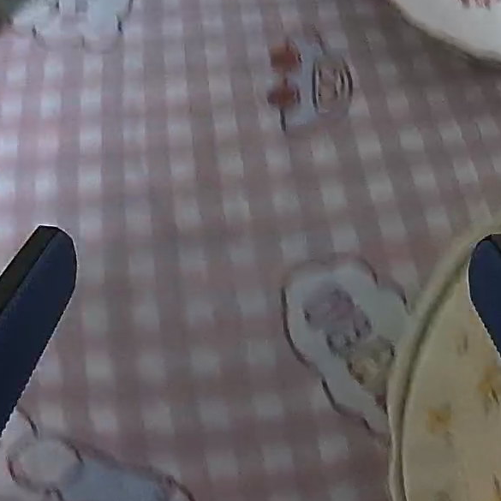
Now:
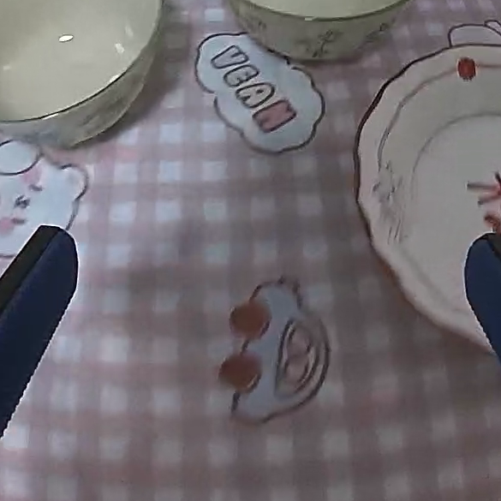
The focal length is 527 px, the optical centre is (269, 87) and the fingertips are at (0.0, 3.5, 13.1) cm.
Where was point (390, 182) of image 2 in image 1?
out of view
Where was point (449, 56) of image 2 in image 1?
out of view
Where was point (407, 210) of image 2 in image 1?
out of view
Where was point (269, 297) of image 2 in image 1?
[297, 42]
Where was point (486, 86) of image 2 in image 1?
out of view
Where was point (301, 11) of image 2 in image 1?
out of view
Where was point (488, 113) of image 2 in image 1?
out of view
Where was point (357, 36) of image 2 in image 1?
out of view
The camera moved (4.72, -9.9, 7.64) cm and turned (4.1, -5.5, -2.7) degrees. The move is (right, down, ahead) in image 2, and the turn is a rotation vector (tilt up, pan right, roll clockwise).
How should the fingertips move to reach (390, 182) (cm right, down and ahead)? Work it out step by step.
In image 1: out of view, so can't triangulate
Estimated depth ≈ 23.9 cm
Right of the camera ≈ 5.7 cm
Down from the camera ≈ 4.4 cm
From the fingertips = (right, down, depth) - fingertips = (5.7, 4.4, 23.9) - (0.0, 3.5, 13.1) = (5.7, 0.9, 10.8) cm
Between the fingers? no
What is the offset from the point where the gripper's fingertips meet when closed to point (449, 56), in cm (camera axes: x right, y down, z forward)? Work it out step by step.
In image 1: out of view, so can't triangulate
Estimated depth ≈ 28.1 cm
Right of the camera ≈ 10.0 cm
Down from the camera ≈ -1.7 cm
From the fingertips = (right, down, depth) - fingertips = (10.0, -1.7, 28.1) - (0.0, 3.5, 13.1) = (10.0, -5.2, 15.0) cm
Between the fingers? no
